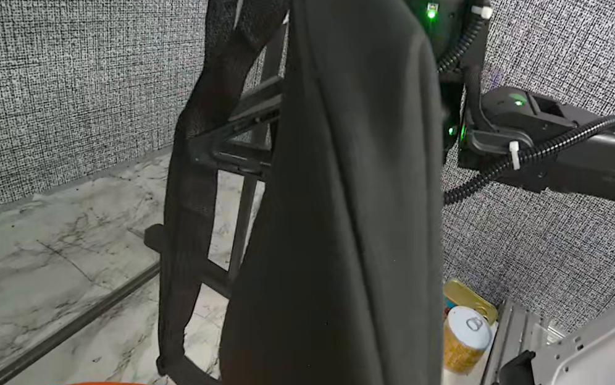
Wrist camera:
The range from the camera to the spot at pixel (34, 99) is 66.9 cm.
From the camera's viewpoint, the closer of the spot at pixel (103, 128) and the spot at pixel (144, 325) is the spot at pixel (144, 325).
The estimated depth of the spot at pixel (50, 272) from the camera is 60.3 cm.
